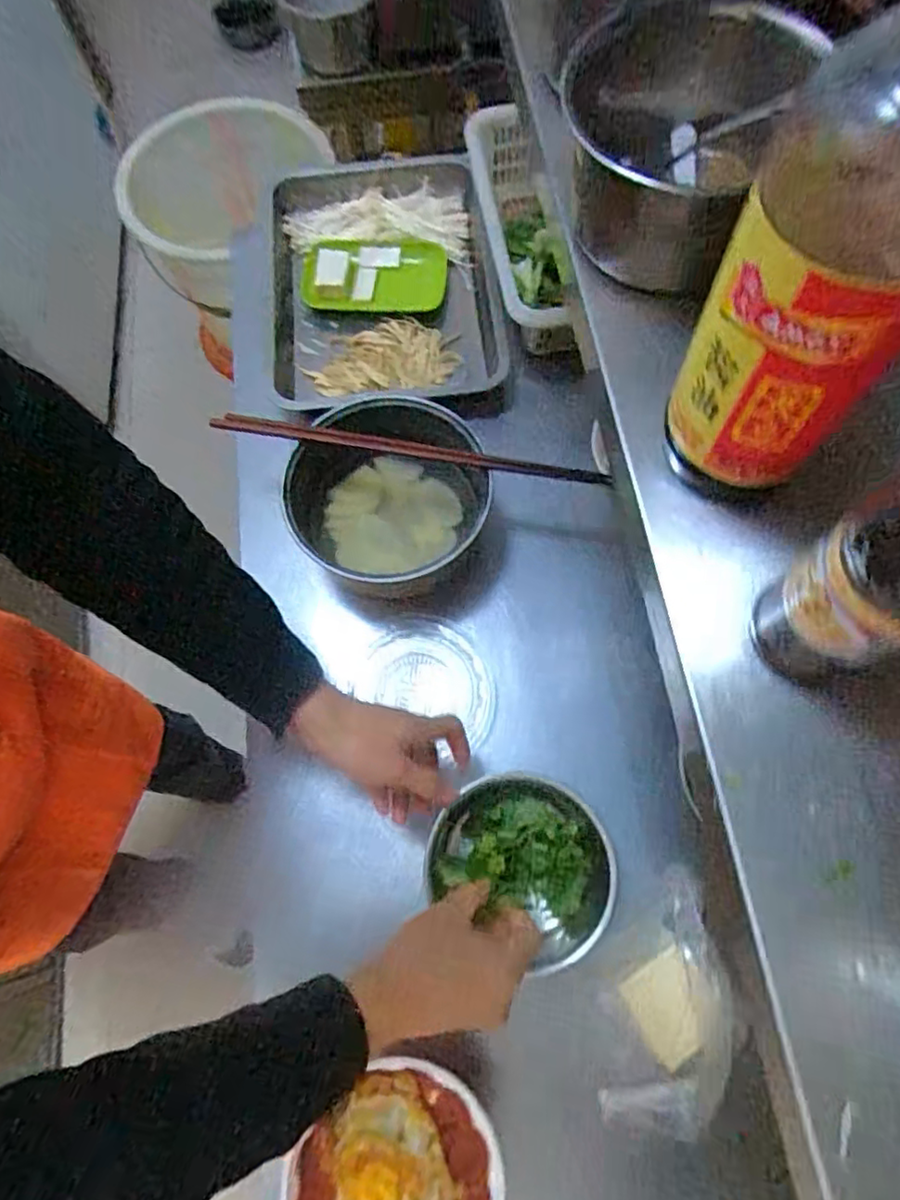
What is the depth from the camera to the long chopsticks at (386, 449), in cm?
63.9
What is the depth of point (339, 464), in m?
0.614
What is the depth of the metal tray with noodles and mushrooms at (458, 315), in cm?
82.8
